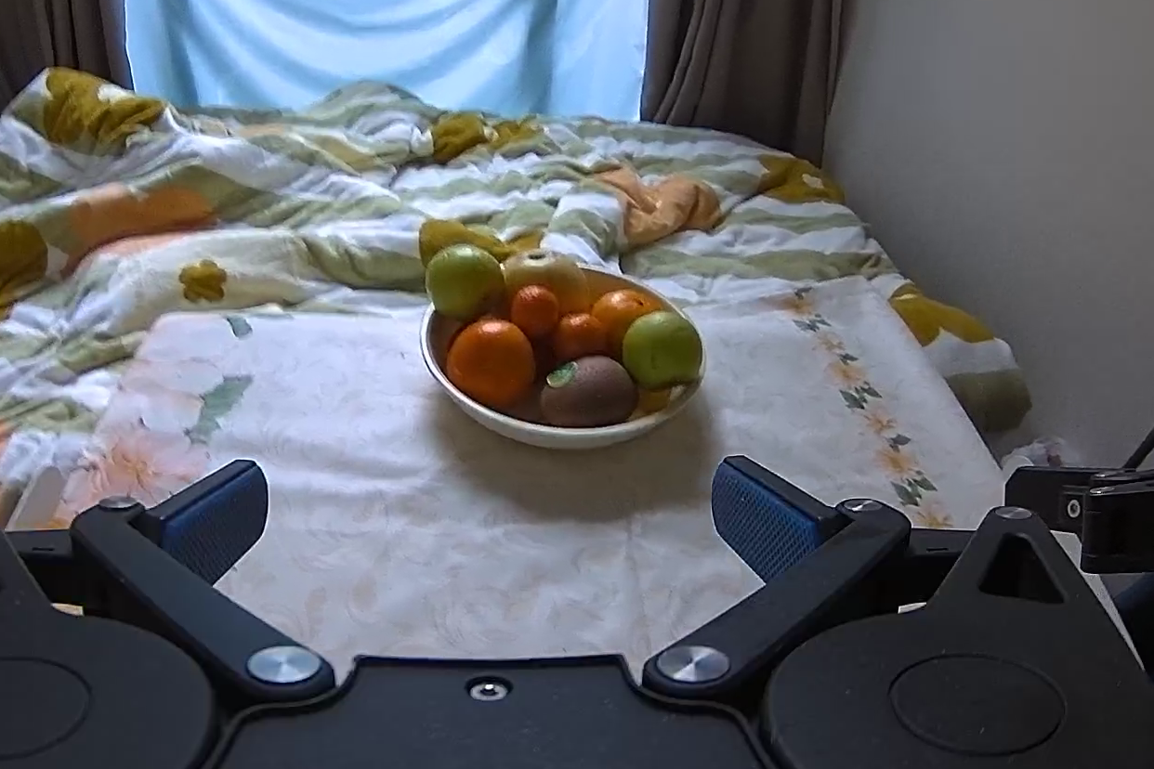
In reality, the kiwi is 6.1 cm wide.
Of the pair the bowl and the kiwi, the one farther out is the bowl.
